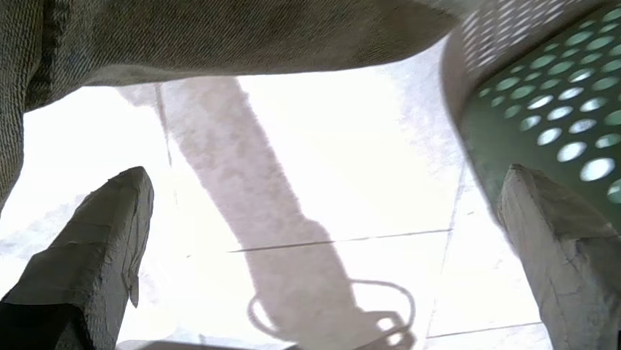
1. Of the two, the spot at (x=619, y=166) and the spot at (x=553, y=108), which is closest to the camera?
the spot at (x=619, y=166)
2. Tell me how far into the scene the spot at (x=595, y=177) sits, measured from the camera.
31.6 cm
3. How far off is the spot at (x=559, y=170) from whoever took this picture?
34.2 cm
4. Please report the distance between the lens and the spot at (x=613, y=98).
36.1 cm
